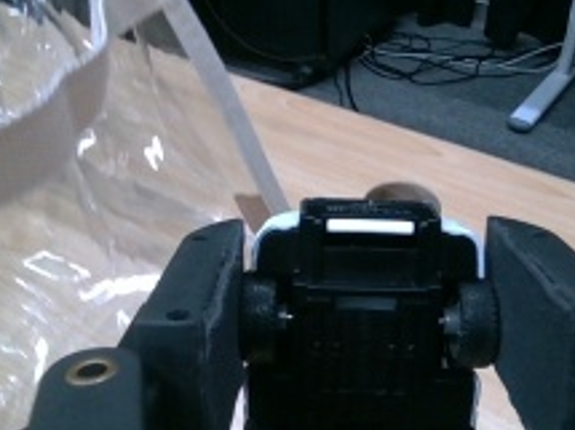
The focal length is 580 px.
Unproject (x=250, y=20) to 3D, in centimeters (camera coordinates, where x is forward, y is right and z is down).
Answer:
(166.4, -10.4, -55.5)

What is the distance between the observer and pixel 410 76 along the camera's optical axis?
1.846 m

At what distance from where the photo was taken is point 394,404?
9.4 centimetres

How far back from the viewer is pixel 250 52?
172.2 cm

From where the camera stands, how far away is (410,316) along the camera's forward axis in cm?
9.2

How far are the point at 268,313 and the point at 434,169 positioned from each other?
324 millimetres

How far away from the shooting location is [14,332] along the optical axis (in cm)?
30.4

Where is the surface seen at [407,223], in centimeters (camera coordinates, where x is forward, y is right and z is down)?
(9.5, 2.0, 0.1)

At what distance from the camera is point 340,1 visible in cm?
165.6

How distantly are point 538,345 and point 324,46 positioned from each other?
5.519 feet

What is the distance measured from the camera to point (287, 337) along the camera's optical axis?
94mm

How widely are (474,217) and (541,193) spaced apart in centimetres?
5.4

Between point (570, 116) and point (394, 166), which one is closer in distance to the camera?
point (394, 166)

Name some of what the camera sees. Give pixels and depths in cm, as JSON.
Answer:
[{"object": "toy car", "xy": [359, 343], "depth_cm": 9.3}]

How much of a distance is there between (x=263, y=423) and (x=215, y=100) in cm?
18.9

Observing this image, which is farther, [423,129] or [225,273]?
[423,129]

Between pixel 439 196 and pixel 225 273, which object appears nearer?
pixel 225 273

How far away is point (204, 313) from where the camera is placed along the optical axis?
7.4 centimetres
